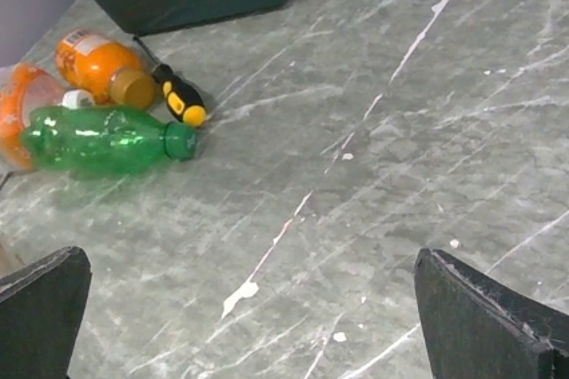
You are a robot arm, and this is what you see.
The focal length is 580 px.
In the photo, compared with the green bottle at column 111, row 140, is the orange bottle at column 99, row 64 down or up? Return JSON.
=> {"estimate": "up"}
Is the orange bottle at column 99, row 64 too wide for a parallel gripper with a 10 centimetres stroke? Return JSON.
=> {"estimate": false}
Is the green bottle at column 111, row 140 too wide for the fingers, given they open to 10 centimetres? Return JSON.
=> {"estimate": false}
